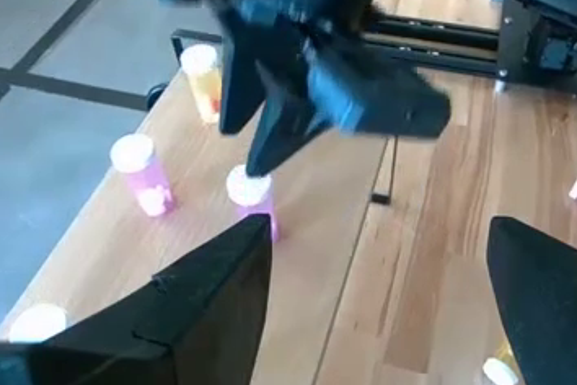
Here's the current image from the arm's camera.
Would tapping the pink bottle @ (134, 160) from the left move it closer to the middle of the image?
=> yes
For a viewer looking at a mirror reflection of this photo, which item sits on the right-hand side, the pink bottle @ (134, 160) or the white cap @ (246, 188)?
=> the pink bottle
